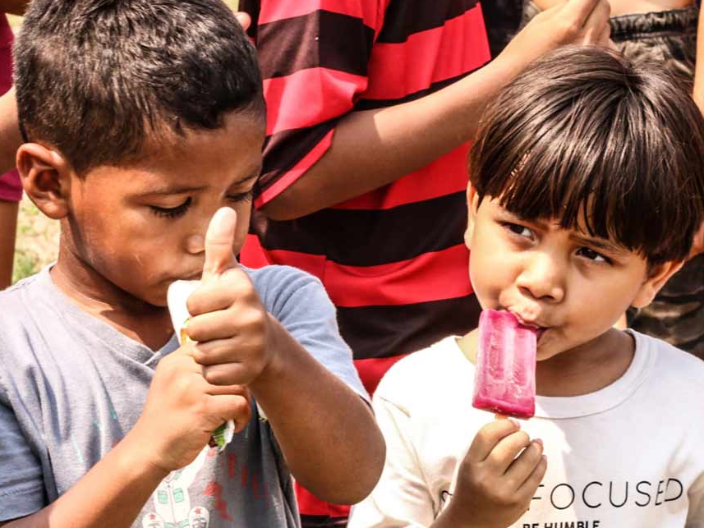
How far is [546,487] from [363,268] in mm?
1317

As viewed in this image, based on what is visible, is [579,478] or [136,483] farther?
[579,478]

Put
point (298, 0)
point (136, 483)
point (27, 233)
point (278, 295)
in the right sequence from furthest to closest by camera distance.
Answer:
point (27, 233)
point (298, 0)
point (278, 295)
point (136, 483)

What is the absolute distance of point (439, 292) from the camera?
6.31 metres

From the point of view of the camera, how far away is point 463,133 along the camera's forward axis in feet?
20.3

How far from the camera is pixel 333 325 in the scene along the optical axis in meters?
4.84

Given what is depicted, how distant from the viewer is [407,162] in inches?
242

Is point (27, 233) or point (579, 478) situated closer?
point (579, 478)

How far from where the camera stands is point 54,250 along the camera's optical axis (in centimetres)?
1451

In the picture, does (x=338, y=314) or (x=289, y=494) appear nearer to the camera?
(x=289, y=494)

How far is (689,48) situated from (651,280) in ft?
11.3

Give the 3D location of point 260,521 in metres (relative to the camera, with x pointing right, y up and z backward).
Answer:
(-0.16, -0.46, -4.70)

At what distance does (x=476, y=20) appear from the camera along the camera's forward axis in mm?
6399

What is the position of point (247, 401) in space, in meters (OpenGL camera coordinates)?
(-0.16, -0.21, -4.00)

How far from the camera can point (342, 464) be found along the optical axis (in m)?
4.37

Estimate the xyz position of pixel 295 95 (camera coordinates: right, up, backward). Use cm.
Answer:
(-13, 38, -593)

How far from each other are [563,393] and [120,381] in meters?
1.12

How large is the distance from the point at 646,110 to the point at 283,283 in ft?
2.74

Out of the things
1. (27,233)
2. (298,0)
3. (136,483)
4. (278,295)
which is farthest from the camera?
(27,233)

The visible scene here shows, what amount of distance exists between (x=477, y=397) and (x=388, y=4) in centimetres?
149

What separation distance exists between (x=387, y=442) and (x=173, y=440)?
3.97 ft

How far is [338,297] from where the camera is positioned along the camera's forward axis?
6324 mm

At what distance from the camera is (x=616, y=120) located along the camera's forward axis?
16.7 feet
